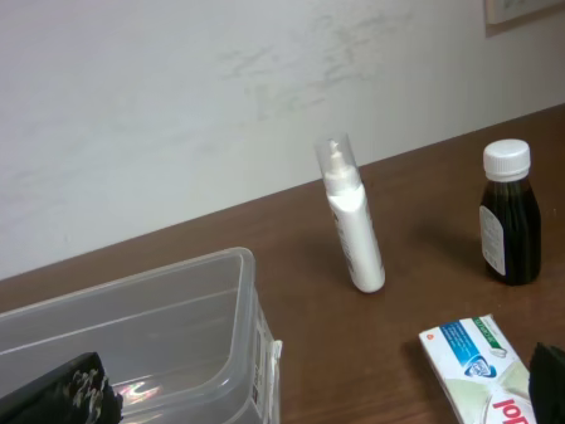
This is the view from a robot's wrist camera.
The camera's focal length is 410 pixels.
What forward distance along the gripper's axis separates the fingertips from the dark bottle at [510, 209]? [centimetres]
20.7 centimetres
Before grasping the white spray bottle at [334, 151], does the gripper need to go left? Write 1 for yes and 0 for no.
0
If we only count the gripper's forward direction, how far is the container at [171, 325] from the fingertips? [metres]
0.200 metres
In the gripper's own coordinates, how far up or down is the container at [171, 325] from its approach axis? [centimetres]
14.5 centimetres down
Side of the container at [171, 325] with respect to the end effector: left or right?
Left
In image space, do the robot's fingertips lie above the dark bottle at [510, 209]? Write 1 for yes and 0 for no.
0
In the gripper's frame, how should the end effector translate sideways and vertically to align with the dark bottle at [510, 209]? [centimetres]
15.3 centimetres right; 4.3 centimetres down
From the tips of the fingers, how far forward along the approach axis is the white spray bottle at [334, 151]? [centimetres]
26.0 centimetres
